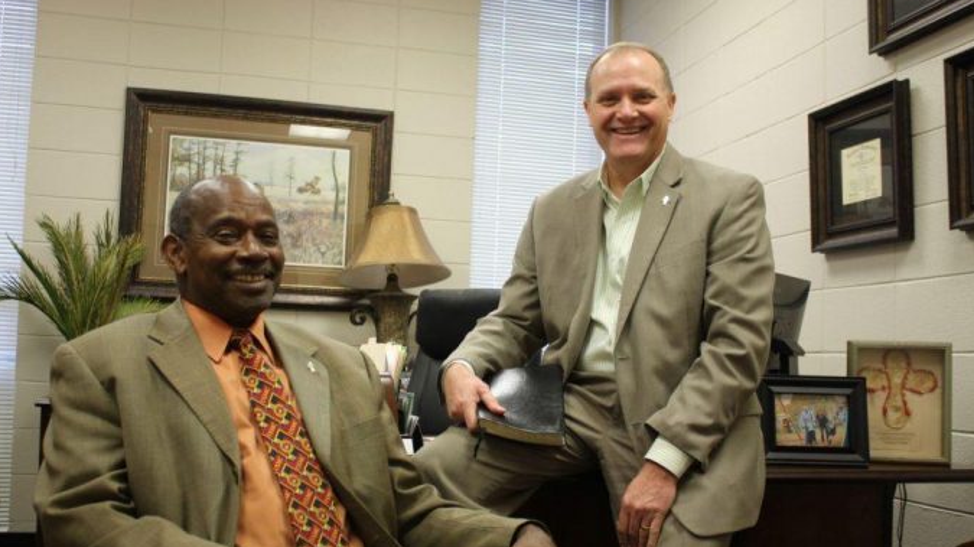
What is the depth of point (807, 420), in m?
2.002
